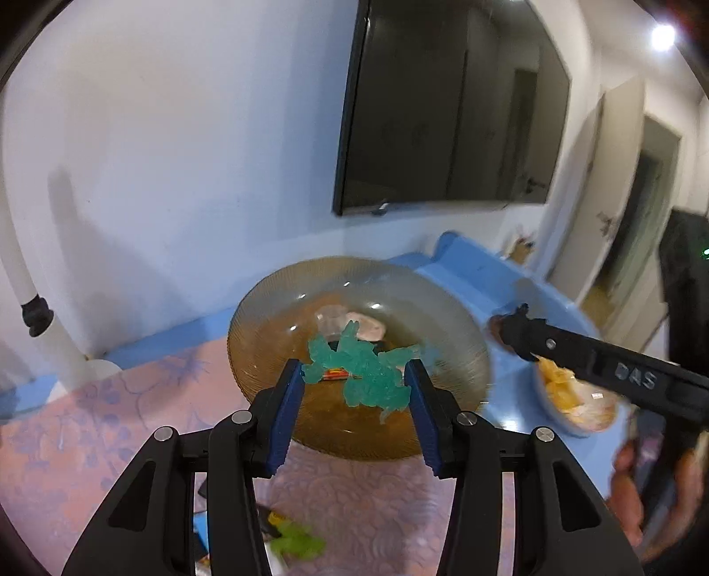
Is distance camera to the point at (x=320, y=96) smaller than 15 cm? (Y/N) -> N
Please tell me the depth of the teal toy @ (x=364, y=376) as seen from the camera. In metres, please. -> Around 0.114 m.
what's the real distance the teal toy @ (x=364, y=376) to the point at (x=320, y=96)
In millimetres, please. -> I get 336 mm.
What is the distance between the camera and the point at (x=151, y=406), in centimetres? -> I'd say 20.9 cm.
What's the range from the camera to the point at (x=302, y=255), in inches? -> 16.3 in, roughly.
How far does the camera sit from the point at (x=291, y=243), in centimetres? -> Its depth is about 38.9 cm.
